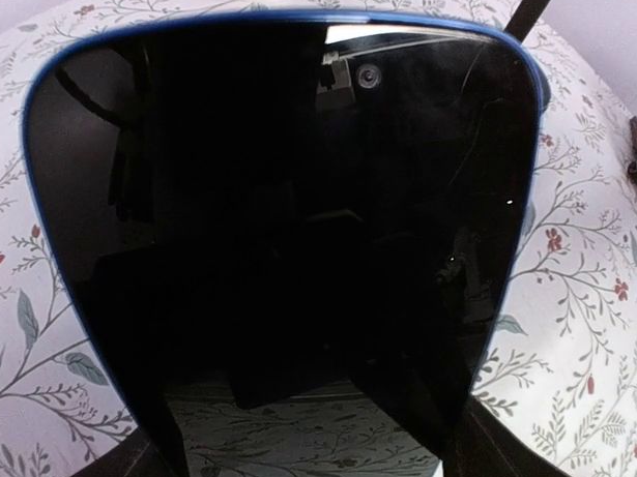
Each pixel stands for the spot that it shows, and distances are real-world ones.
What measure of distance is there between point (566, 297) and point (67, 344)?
0.26m

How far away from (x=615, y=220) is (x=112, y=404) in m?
0.34

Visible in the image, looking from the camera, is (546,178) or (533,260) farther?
(546,178)

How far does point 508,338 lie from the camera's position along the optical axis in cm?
15.7

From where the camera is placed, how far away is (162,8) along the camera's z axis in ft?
0.71

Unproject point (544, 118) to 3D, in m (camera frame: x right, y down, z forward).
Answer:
(0.186, -0.098, 0.238)

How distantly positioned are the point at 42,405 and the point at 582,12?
0.63m

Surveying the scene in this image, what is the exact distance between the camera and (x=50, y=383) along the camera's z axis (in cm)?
11.4

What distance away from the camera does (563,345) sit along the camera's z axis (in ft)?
0.53

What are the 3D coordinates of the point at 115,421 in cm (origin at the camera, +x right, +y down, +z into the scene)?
(-8.3, 7.6, 11.5)

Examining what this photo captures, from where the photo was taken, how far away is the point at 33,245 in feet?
0.45

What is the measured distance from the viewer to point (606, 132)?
25.7 centimetres

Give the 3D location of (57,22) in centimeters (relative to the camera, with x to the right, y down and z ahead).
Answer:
(-22.0, -18.0, 20.0)

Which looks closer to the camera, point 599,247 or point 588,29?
point 599,247

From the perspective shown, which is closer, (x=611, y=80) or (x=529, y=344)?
(x=529, y=344)

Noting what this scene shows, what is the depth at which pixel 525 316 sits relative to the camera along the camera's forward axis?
164 mm

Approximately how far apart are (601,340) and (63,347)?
292mm

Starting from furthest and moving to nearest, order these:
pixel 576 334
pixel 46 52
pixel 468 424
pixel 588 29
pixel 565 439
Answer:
pixel 588 29, pixel 46 52, pixel 576 334, pixel 565 439, pixel 468 424

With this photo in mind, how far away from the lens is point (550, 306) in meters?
0.17

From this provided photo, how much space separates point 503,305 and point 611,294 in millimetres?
104

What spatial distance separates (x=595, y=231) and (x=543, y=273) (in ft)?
0.25

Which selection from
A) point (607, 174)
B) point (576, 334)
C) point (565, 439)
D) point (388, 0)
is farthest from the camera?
point (388, 0)

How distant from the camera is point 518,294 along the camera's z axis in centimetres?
16.9
